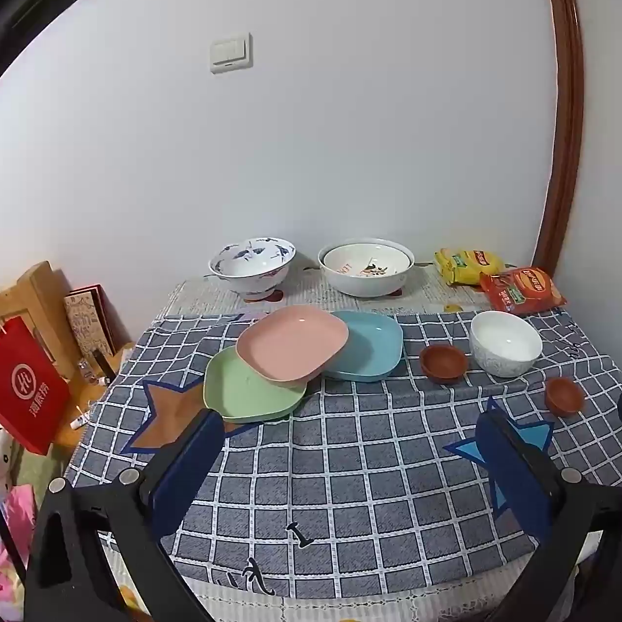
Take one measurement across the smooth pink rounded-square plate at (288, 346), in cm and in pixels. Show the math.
Actual span ≈ 13.0 cm
Edges: (261, 374), (320, 309)
Span in the image = √((320 - 261)² + (374 - 309)²) = 88 px
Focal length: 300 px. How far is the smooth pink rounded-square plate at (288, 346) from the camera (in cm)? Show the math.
Distance from the camera = focal length × actual span / span in the image = 300 × 13.0 / 88 = 44.3 cm
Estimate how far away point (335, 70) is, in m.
0.453
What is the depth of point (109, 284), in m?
0.641
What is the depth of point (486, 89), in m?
0.482
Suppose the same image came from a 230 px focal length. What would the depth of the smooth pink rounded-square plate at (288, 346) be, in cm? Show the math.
Distance from the camera = focal length × actual span / span in the image = 230 × 13.0 / 88 = 34.0 cm
